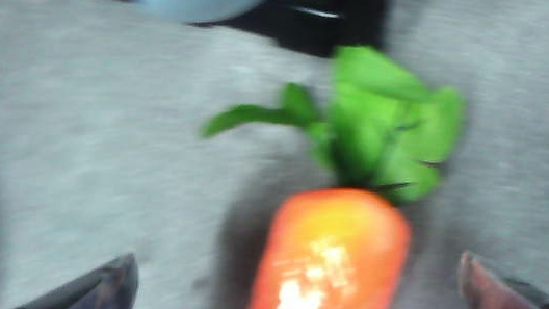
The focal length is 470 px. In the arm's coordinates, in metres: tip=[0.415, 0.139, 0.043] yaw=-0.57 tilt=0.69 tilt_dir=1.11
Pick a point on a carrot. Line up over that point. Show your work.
Carrot: at (321, 280)
Spot straight below the gripper: (302, 265)
Error right in the picture ≈ 0.005 m
Error up in the picture ≈ -0.005 m
Picture right, in the arm's axes = (cos(yaw), sin(yaw)) = (cos(-0.57), sin(-0.57)) = (0.842, -0.540)
Picture up, in the arm's axes = (-sin(yaw), cos(yaw)) = (0.540, 0.842)
Move = error right × picture right + error up × picture up = 0.005 × (0.842, -0.540) + (-0.005) × (0.540, 0.842) = (0.002, -0.007) m
Goal = tip + move = (0.415, 0.139) + (0.002, -0.007) = (0.417, 0.132) m
Distance to move = √(0.002² + (-0.007)²) = 0.007 m
Lined up already (within 0.02 m)? 0.007 < 0.02, so yes
